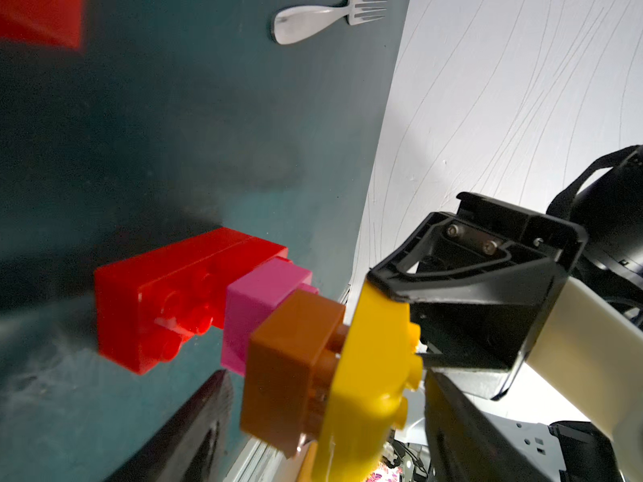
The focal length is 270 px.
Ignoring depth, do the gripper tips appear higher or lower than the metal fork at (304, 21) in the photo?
lower
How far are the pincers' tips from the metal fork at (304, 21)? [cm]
19
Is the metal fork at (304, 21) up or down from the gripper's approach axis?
up
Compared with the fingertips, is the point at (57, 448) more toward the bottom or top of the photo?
bottom
